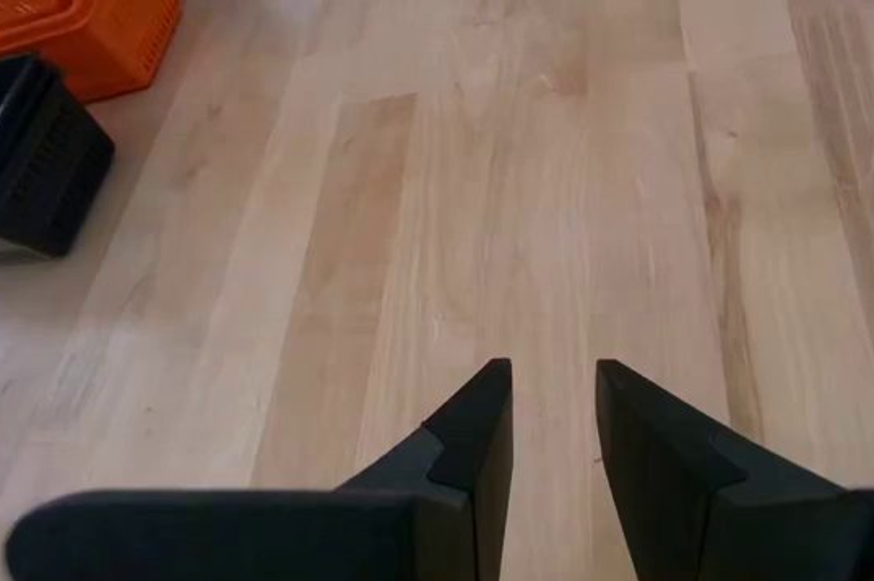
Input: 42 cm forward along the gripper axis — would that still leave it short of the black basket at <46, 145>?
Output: no
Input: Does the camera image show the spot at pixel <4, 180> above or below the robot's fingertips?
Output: above
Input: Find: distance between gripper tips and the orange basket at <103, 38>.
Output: 39.5 cm
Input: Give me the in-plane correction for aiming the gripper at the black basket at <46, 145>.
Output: left: 27.3 cm / up: 3.6 cm
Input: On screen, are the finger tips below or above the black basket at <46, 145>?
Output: below
